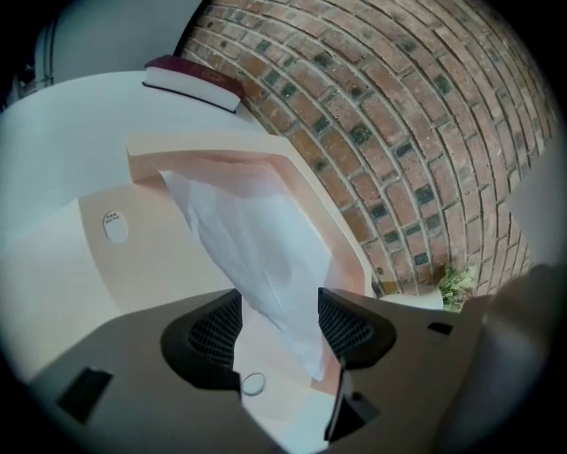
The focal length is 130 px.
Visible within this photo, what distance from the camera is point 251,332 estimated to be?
0.12m

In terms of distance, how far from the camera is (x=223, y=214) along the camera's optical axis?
0.16 metres

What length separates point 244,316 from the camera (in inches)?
4.95

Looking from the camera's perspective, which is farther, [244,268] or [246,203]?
[246,203]

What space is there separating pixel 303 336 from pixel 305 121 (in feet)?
1.49

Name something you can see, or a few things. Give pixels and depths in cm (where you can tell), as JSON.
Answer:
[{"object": "peach folder", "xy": [310, 208], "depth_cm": 25.7}, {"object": "round clasp", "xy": [254, 384]}]

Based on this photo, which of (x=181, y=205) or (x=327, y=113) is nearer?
(x=181, y=205)

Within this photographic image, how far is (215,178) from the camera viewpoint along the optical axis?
0.529ft

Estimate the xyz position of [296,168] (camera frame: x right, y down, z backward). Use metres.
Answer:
(0.024, -0.101, -0.226)

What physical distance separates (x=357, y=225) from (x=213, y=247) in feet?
1.23

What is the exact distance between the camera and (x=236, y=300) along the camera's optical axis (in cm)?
7.9

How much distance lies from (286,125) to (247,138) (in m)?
0.24

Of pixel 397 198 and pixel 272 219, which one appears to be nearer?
pixel 272 219

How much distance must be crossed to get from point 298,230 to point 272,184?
94mm

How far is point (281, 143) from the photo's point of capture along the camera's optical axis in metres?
0.22

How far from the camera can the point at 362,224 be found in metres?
0.36

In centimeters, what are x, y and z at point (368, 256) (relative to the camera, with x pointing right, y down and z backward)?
(27.9, 10.1, -39.2)

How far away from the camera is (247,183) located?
19.8 centimetres
